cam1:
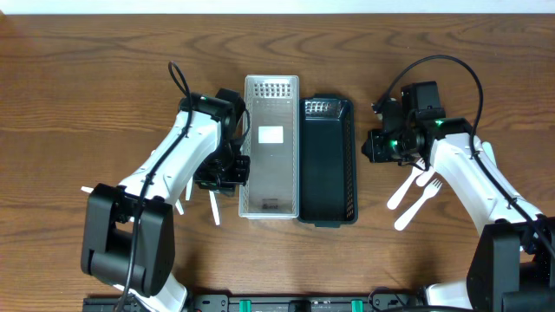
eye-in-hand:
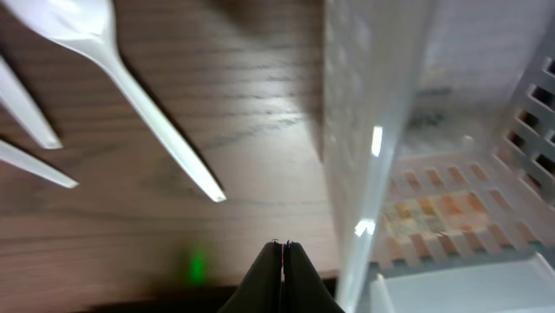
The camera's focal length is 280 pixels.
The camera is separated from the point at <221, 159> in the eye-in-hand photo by 6.5 inches.
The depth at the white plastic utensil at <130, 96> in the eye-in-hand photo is 5.2 inches.
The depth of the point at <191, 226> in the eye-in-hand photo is 8.1 inches.
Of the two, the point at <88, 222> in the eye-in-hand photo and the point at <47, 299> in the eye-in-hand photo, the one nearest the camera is the point at <88, 222> in the eye-in-hand photo.
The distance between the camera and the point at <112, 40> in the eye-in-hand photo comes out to 4.5 inches.
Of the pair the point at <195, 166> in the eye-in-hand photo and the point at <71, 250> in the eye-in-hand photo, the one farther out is the point at <71, 250> in the eye-in-hand photo.
